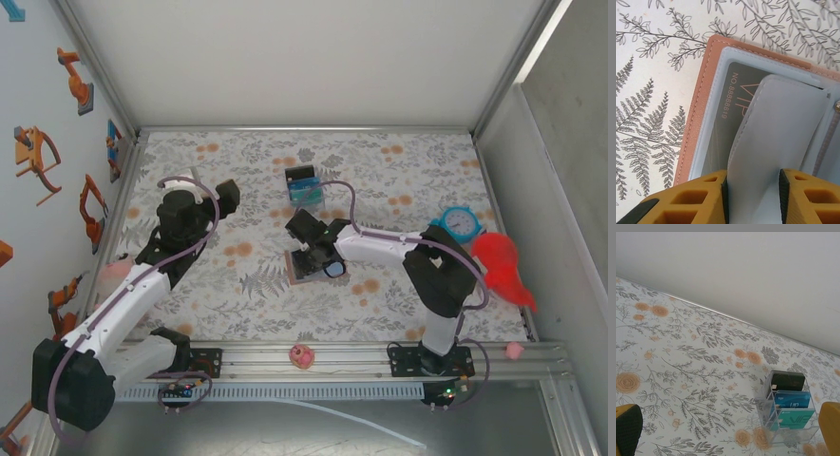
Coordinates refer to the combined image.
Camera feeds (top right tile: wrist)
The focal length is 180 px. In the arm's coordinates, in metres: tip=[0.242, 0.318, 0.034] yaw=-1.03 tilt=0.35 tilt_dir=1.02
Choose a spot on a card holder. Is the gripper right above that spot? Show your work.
Card holder: at (693, 121)
Where the gripper would land: (755, 178)
Gap right in the image ≈ -0.042 m
Gap up in the image ≈ 0.025 m
Image right, in the arm's axes = (cos(yaw), sin(yaw)) = (cos(-1.03), sin(-1.03)) = (0.515, -0.857)
Image up, in the arm's axes = (-sin(yaw), cos(yaw)) = (0.857, 0.515)
Move = gap right · image right + gap up · image up = -0.042 · (0.515, -0.857) + 0.025 · (0.857, 0.515) = (0.000, 0.049) m
New position = tip + move = (0.242, 0.318) + (0.000, 0.049) = (0.242, 0.367) m
Distance to move = √(0.000² + 0.049²) = 0.049 m
Lined up (within 0.02 m)? 0.049 ≥ 0.02, so no
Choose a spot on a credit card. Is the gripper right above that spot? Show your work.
Credit card: at (721, 116)
Where the gripper would land: (755, 178)
Gap right in the image ≈ -0.021 m
Gap up in the image ≈ 0.030 m
Image right, in the arm's axes = (cos(yaw), sin(yaw)) = (cos(-1.03), sin(-1.03)) = (0.515, -0.857)
Image up, in the arm's axes = (-sin(yaw), cos(yaw)) = (0.857, 0.515)
Move = gap right · image right + gap up · image up = -0.021 · (0.515, -0.857) + 0.030 · (0.857, 0.515) = (0.015, 0.033) m
New position = tip + move = (0.242, 0.318) + (0.015, 0.033) = (0.257, 0.351) m
Distance to move = √(0.015² + 0.033²) = 0.036 m
Lined up (within 0.02 m)? 0.036 ≥ 0.02, so no
